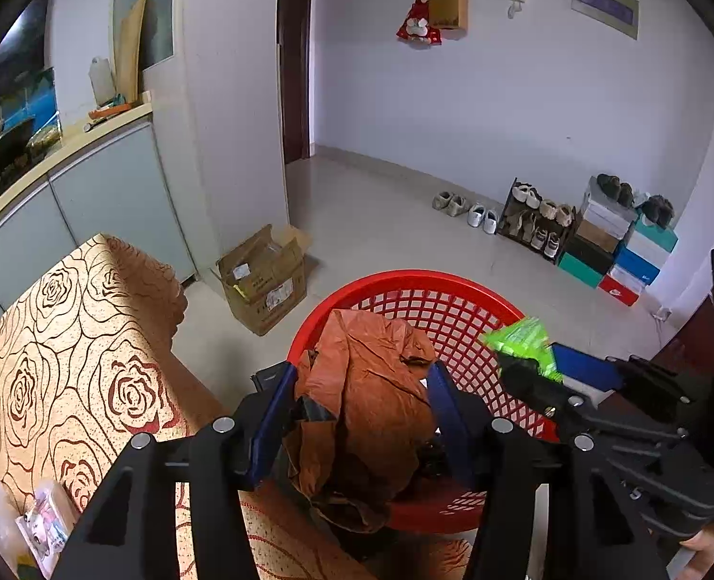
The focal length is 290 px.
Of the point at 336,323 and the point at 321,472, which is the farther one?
the point at 336,323

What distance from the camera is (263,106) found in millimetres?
711

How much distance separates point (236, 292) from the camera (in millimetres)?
861

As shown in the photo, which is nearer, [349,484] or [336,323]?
[349,484]

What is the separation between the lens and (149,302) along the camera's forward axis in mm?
398

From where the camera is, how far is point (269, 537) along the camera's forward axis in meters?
0.105

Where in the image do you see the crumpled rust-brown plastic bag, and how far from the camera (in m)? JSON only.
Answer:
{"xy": [366, 400], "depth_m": 0.101}

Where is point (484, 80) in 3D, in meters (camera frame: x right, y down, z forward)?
(0.690, -1.150, 1.195)

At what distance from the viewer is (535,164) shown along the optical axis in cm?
132.6

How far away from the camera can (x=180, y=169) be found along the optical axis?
27.88 inches

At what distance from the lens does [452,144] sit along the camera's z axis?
61.94 inches

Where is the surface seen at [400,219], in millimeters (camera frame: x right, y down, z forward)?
(234, -377, 1534)

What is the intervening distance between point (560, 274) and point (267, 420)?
1.670 m

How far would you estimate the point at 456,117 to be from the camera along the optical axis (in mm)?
1439

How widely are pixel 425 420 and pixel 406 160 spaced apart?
77.97 inches

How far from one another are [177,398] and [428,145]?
6.209 ft

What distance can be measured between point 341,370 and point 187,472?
67 millimetres

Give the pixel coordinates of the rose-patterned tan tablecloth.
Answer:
(75, 342)

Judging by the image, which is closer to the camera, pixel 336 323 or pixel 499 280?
pixel 336 323
